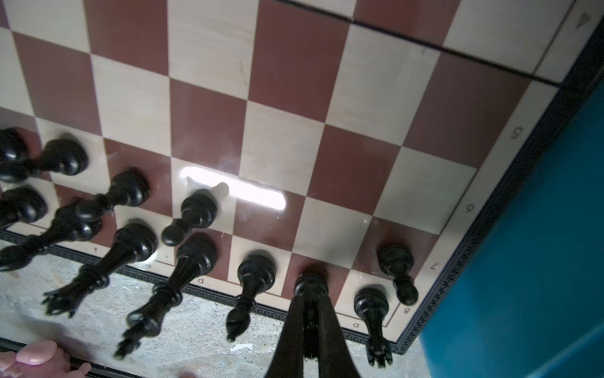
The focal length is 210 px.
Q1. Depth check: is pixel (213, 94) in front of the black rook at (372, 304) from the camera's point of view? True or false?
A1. True

